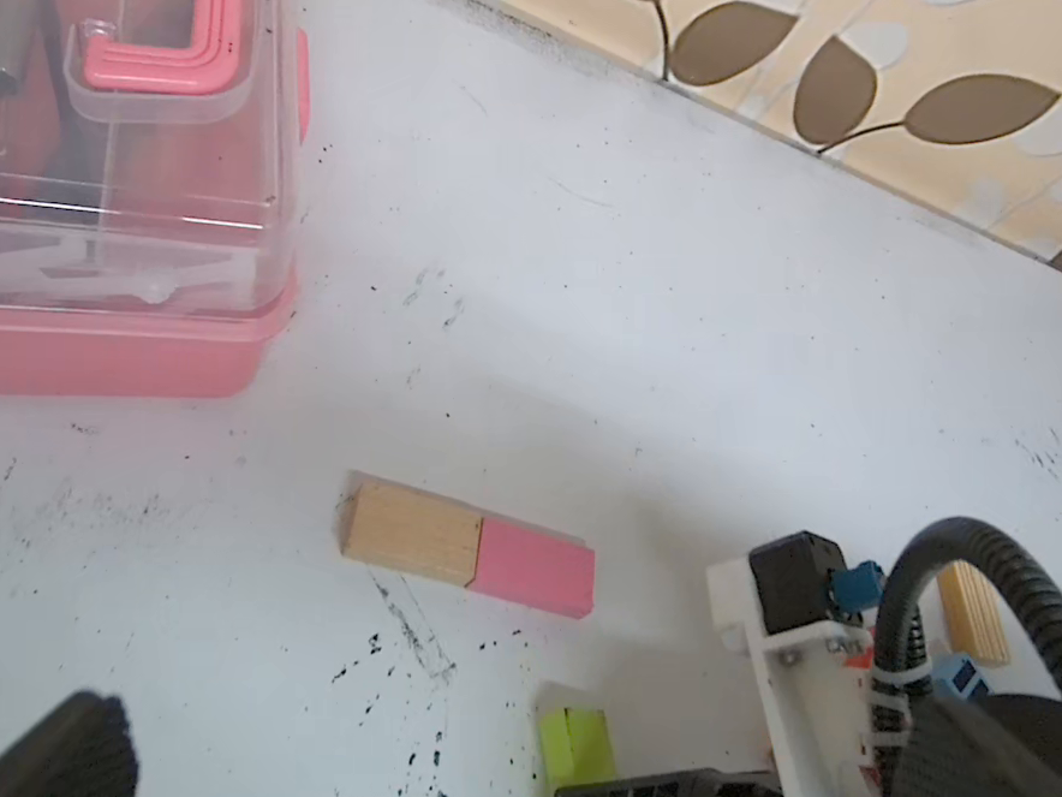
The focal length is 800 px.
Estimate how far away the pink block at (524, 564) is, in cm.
39.3
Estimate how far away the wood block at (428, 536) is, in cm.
36.1
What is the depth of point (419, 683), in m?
0.343
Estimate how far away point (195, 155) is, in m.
0.296
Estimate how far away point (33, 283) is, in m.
0.285
